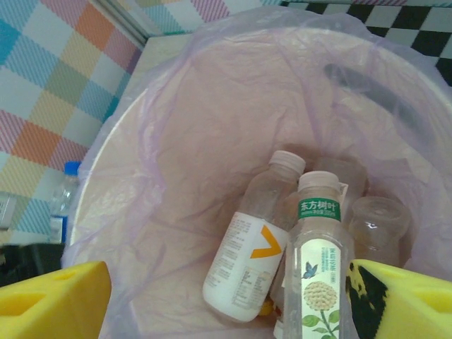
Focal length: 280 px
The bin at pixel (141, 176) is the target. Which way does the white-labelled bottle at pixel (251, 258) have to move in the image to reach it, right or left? left
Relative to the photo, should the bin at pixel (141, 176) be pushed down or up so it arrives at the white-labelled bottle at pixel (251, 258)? down
